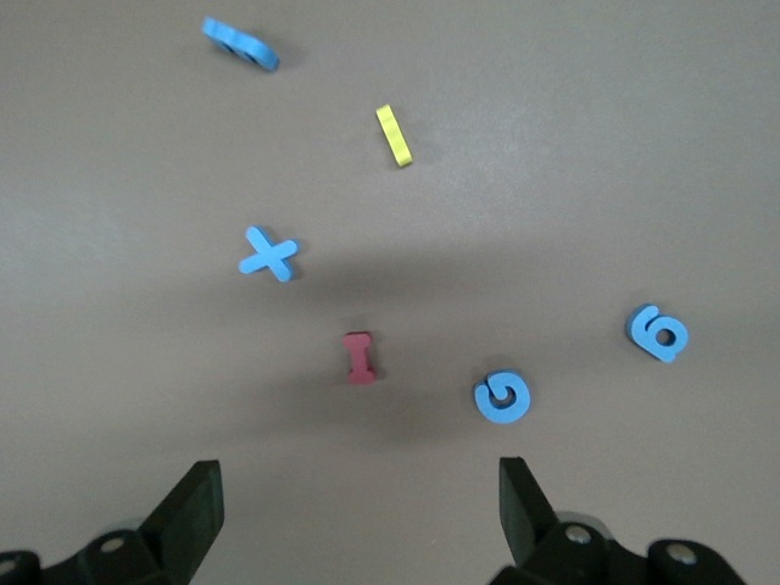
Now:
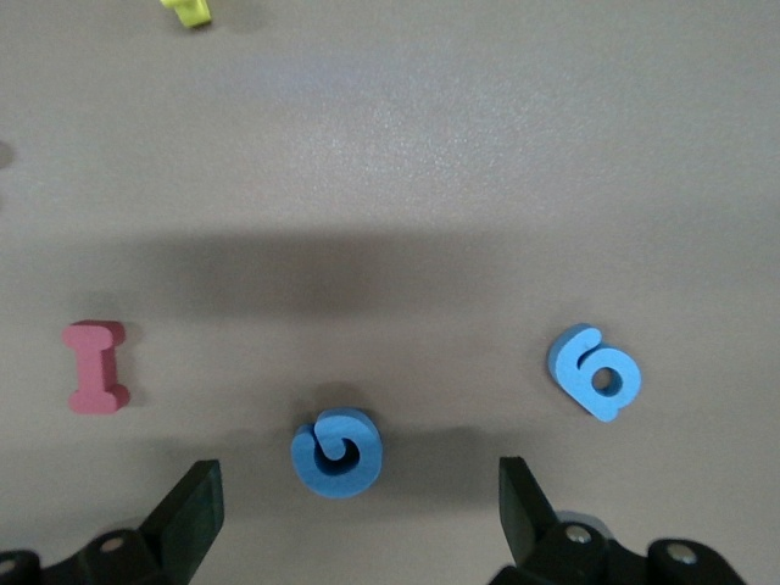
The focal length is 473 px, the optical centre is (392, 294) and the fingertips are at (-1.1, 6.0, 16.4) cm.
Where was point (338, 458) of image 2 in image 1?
[503, 398]
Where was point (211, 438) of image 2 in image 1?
[426, 394]
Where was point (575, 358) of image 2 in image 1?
[643, 325]
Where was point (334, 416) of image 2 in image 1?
[498, 373]
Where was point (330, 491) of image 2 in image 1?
[500, 419]
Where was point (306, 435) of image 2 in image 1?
[483, 386]
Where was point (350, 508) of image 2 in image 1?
[513, 429]
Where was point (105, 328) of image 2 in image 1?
[365, 335]
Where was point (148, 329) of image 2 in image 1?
[385, 333]
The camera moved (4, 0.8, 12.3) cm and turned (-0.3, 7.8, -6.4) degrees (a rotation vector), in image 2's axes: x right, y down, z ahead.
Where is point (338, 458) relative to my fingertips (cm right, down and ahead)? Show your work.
Match in image 1: (503, 398)
Lens distortion: small
Without the rotation = (503, 398) rotated by (0.3, -7.8, 6.4) degrees = (425, 401)
Shift in x = 425 − 338 = 87 px
Pixels from centre = 425 − 392 = 33 px
Depth = (focal length × move right − pixels from centre × move ahead) ÷ shift = (473 × 4 − 33 × 12.3) ÷ 87 = (1892 − 405.9) ÷ 87 = 1486.1 ÷ 87 = 17.1 cm
Right of the camera = (x − centre x) × depth ÷ focal length = (338 − 392) × 17.1 ÷ 473 = -2.0 cm
Down from the camera = (y − centre y) × depth ÷ focal length = (458 − 294) × 17.1 ÷ 473 = 5.9 cm
Offset = (right, down, depth) − fingertips = (-2.0, 5.9, 17.1) − (-1.1, 6.0, 16.4) = (-0.9, -0.1, 0.7) cm
Is that point where the fingertips would close? maybe
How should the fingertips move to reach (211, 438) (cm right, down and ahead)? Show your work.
Match in image 1: (426, 394)
Lens distortion: small
Without the rotation = (426, 394) rotated by (0.3, -7.8, 6.4) degrees = (350, 391)
Shift in x = 350 − 211 = 139 px
Pixels from centre = 350 − 392 = -42 px
Depth = (focal length × move right − pixels from centre × move ahead) ÷ shift = (473 × 4 − (-42) × 12.3) ÷ 139 = (1892 − (-516.6)) ÷ 139 = 2408.6 ÷ 139 = 17.3 cm
Right of the camera = (x − centre x) × depth ÷ focal length = (211 − 392) × 17.3 ÷ 473 = -6.6 cm
Down from the camera = (y − centre y) × depth ÷ focal length = (438 − 294) × 17.3 ÷ 473 = 5.3 cm
Offset = (right, down, depth) − fingertips = (-6.6, 5.3, 17.3) − (-1.1, 6.0, 16.4) = (-5.5, -0.7, 0.9) cm
Is that point where the fingertips would close? no
